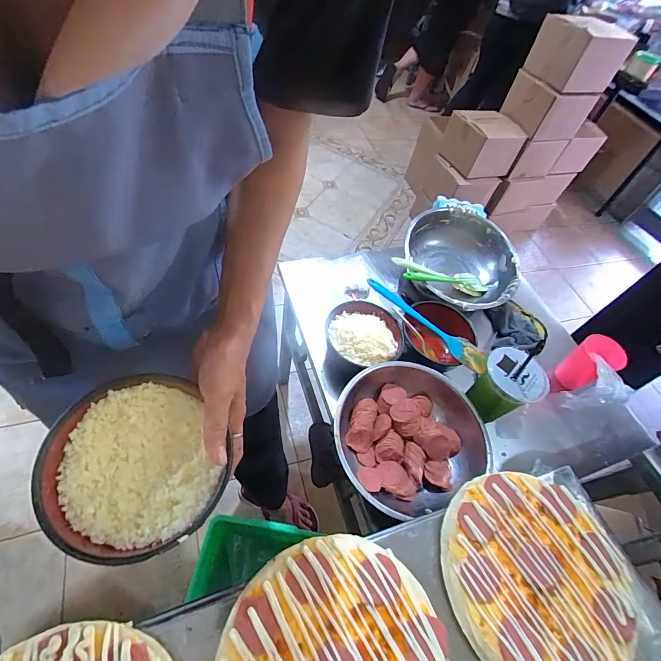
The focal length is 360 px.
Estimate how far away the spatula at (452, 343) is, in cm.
67.7
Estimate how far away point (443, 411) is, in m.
0.519
